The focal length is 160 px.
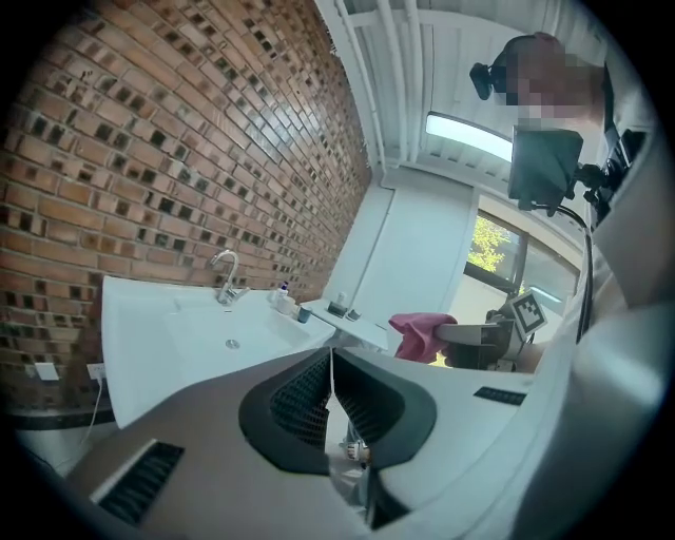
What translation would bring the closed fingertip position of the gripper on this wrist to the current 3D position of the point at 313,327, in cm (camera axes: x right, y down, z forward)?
(-12.3, 31.2, 79.6)

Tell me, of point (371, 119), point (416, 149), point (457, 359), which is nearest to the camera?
point (457, 359)

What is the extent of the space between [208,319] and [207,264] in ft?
0.791

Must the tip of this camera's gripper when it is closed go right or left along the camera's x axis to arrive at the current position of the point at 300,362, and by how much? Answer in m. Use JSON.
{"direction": "left", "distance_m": 0.027}

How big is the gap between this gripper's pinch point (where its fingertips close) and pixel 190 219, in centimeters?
69.9

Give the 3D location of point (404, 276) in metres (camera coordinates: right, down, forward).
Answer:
(0.783, 0.120, 1.664)

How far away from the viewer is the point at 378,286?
1.737 meters

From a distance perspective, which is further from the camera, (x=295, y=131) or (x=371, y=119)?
(x=371, y=119)

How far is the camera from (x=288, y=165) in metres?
0.780

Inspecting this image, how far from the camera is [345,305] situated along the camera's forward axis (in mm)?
1803

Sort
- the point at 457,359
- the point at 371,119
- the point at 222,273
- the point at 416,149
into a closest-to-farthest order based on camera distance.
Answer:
the point at 457,359
the point at 222,273
the point at 371,119
the point at 416,149

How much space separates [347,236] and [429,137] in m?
1.622

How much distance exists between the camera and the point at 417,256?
1.656m

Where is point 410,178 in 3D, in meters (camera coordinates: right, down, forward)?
(1.020, -1.148, 1.825)

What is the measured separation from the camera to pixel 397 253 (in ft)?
5.682

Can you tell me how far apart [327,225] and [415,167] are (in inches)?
58.33

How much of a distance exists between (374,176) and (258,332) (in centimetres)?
222.2

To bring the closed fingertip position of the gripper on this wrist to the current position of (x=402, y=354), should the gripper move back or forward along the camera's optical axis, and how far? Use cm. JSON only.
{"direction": "forward", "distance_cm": 12.5}

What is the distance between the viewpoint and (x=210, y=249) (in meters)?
0.594

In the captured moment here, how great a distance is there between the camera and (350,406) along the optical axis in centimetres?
8.1

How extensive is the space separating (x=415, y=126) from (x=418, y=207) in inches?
35.77

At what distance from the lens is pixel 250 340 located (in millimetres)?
673

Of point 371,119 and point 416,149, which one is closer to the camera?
point 371,119

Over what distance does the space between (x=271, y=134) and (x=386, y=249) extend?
1.545 m

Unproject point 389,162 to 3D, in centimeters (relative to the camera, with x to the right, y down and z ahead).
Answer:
(71.4, -130.4, 175.1)

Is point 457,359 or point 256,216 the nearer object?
point 457,359

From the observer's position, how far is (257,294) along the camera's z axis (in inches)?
36.28
